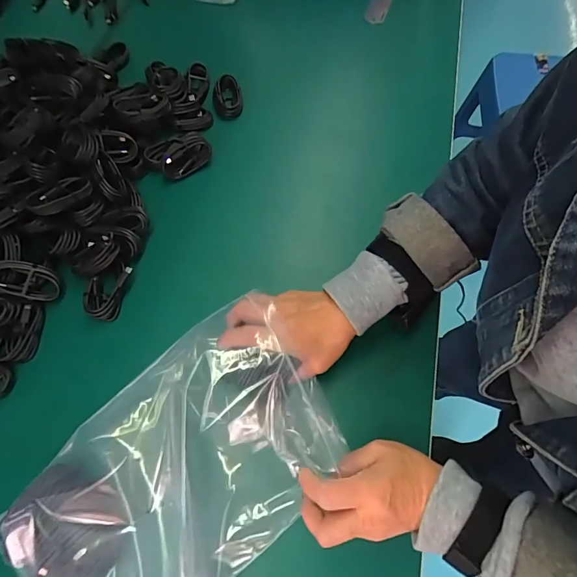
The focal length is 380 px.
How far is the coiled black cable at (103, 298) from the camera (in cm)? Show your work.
Edges: (120, 263), (100, 320)
Real span ≈ 7.2 cm
Span in the image = sqrt((120 - 100)^2 + (320 - 263)^2) = 60 px
Distance = focal length * real span / span in the image = 380 * 7.2 / 60 = 45.6 cm
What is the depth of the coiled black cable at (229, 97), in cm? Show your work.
Edges: (222, 75), (232, 120)
Real span ≈ 7.0 cm
Span in the image = sqrt((232 - 222)^2 + (120 - 75)^2) = 46 px
Distance = focal length * real span / span in the image = 380 * 7.0 / 46 = 57.8 cm
